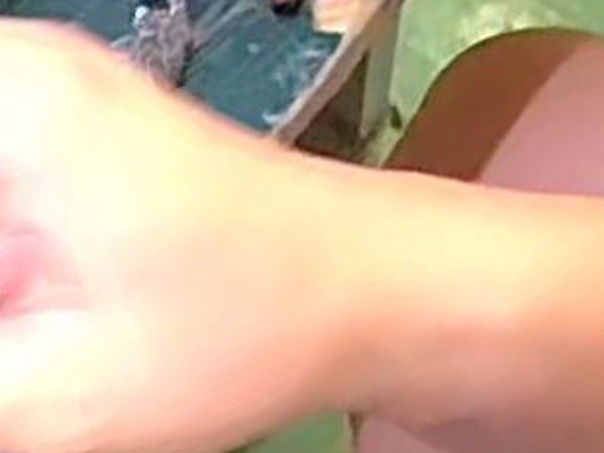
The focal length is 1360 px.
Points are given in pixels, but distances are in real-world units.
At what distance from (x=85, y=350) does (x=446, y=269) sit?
66 millimetres

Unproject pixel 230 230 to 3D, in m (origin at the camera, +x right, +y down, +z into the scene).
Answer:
(-0.011, 0.001, 0.207)

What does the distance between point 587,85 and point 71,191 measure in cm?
35.3

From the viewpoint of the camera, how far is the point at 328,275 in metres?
0.214

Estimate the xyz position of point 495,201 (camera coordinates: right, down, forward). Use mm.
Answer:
(35, -5, 252)

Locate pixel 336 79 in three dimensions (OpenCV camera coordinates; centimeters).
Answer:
(0.9, -4.0, 36.5)

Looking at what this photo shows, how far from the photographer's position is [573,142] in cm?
50.2

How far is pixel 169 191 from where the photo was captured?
0.204m

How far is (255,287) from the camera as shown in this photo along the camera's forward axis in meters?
0.208

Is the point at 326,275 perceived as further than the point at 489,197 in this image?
No

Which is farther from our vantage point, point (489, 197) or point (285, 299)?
point (489, 197)

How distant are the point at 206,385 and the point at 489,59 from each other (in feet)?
1.233

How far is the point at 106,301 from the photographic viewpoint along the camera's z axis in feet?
0.656

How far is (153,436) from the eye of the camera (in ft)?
0.668

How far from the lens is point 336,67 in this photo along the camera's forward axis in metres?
0.365

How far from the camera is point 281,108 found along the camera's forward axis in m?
0.359

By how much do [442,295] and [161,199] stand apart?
5.5 cm

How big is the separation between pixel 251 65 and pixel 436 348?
15.3 cm

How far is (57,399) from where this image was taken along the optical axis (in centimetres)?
19.9

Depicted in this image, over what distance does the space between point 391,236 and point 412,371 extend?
23mm
